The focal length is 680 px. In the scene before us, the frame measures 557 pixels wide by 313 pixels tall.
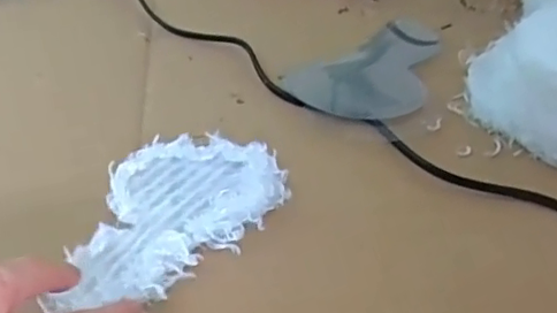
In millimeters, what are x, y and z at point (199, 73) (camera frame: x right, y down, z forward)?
(-51, -54, 442)

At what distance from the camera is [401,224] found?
35.0 cm

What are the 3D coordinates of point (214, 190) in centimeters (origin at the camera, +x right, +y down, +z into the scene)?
(-3.3, 1.8, 35.4)

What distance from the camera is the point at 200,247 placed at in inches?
13.12

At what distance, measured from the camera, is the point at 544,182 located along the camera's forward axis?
36.4 centimetres

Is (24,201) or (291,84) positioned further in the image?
(291,84)

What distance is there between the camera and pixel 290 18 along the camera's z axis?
0.482 metres

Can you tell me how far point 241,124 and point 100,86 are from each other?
0.098 metres

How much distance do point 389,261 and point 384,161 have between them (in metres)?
0.065

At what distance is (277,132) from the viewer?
15.66 inches

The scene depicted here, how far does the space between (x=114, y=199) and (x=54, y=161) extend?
6.2 cm

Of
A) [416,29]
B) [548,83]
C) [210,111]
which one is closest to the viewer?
[548,83]

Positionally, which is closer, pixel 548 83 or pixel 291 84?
pixel 548 83

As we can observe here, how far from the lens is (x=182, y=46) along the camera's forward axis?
0.460 meters

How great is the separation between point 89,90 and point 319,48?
0.150 m

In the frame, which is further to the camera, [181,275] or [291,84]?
[291,84]

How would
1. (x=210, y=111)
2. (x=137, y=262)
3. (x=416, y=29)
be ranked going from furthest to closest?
1. (x=416, y=29)
2. (x=210, y=111)
3. (x=137, y=262)

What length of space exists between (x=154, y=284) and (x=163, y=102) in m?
0.147

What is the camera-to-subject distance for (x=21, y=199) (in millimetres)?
369

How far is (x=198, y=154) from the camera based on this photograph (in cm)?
37.7

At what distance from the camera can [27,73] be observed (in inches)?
17.31

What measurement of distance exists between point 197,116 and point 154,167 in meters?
0.054

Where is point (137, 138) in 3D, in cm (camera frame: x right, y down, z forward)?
(-8.3, -1.0, 40.6)
